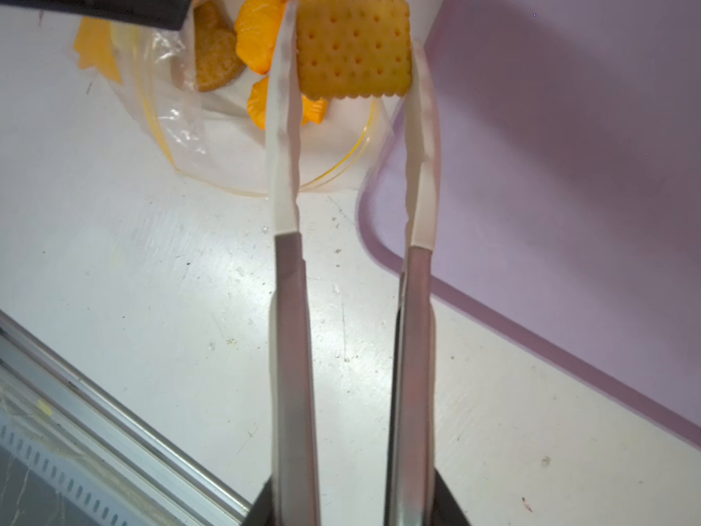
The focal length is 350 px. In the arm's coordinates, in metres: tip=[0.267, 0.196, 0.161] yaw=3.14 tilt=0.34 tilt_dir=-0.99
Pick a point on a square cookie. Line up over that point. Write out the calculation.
Square cookie: at (354, 48)
Spot straight below the gripper: (403, 325)
Offset right in the image ~ -0.015 m
Offset up in the image ~ 0.127 m
Image right, in the arm's axes = (cos(yaw), sin(yaw)) = (cos(3.14), sin(3.14)) = (-1.000, 0.002)
Image up, in the arm's axes = (-sin(yaw), cos(yaw)) = (-0.002, -1.000)
Move = offset right * image right + offset up * image up = -0.015 * (-1.000, 0.002) + 0.127 * (-0.002, -1.000) = (0.015, -0.127) m
Target = tip + move = (0.267, 0.196) + (0.015, -0.127) = (0.282, 0.069) m
Length of the move = sqrt(0.015**2 + (-0.127)**2) = 0.128 m
Lined up before moving (within 0.02 m)? 0.128 >= 0.02, so no
